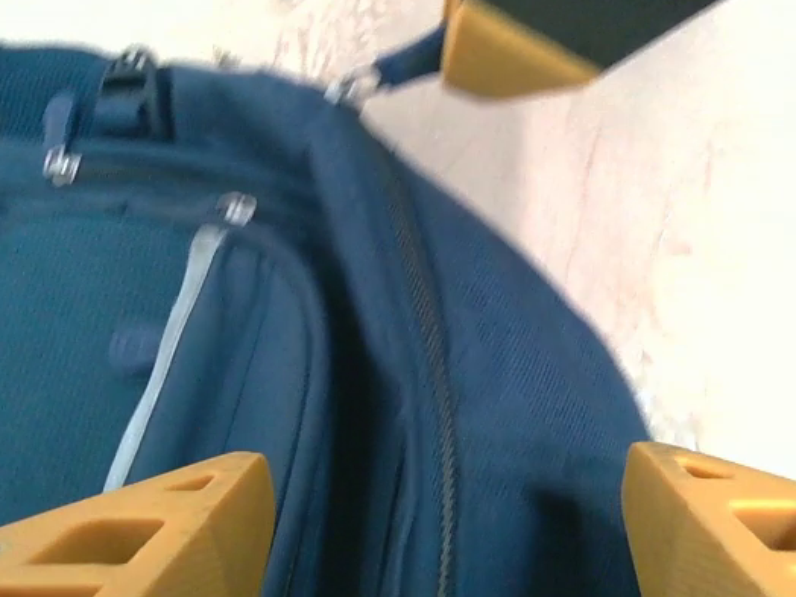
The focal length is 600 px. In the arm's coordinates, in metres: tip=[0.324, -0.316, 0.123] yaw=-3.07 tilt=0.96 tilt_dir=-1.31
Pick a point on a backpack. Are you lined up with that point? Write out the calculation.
Backpack: pixel (413, 397)
Spot straight below the gripper: (467, 488)
Gap right in the picture ≈ -0.008 m
Gap up in the picture ≈ 0.016 m
Picture right, in the arm's axes = (cos(yaw), sin(yaw)) = (cos(-3.07), sin(-3.07)) = (-0.997, -0.072)
Picture up, in the arm's axes = (-sin(yaw), cos(yaw)) = (0.072, -0.997)
Move = gap right × picture right + gap up × picture up = -0.008 × (-0.997, -0.072) + 0.016 × (0.072, -0.997) = (0.009, -0.015) m
Target = tip + move = (0.324, -0.316) + (0.009, -0.015) = (0.333, -0.331) m
Distance to move = √(0.009² + (-0.015)²) = 0.017 m
Lined up (within 0.02 m)? 0.017 < 0.02, so yes
